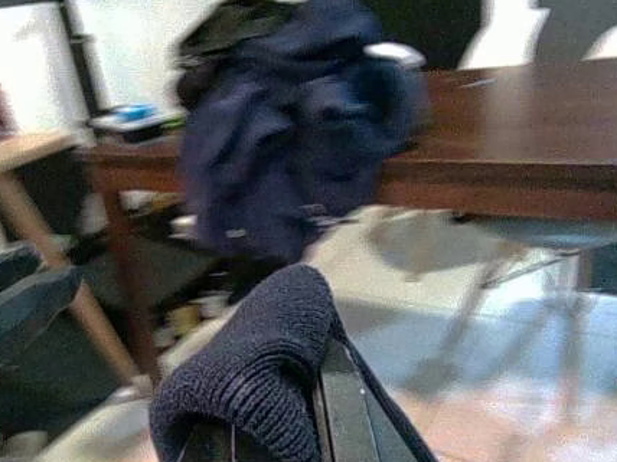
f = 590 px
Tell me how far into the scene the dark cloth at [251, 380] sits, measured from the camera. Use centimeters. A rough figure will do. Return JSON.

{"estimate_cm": 7}

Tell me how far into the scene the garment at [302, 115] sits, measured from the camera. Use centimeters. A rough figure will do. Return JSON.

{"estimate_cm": 66}

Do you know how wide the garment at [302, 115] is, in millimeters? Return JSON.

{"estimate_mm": 285}

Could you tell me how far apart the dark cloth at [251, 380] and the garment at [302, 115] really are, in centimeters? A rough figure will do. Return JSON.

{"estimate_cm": 62}

